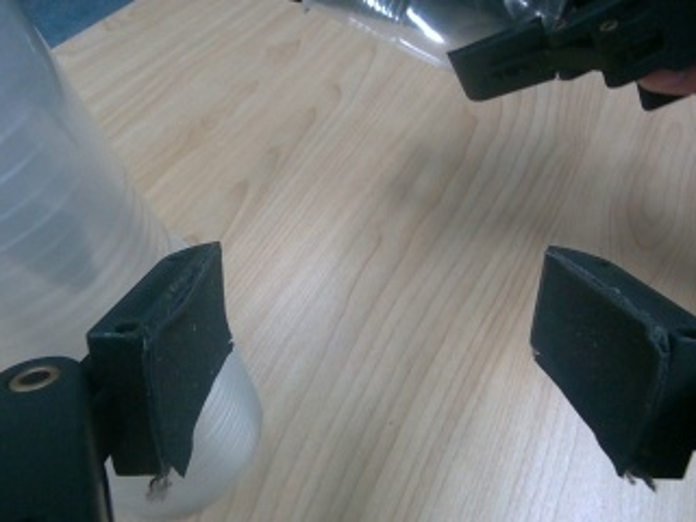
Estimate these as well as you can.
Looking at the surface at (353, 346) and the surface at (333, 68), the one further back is the surface at (333, 68).
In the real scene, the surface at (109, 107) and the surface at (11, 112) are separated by 32 centimetres, point to point.
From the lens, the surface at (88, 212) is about 9 centimetres away.
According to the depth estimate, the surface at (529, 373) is 21 centimetres from the camera.
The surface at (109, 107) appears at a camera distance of 35 centimetres.
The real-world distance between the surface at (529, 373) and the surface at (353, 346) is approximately 8 centimetres.
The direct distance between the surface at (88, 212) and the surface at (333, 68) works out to 32 centimetres.
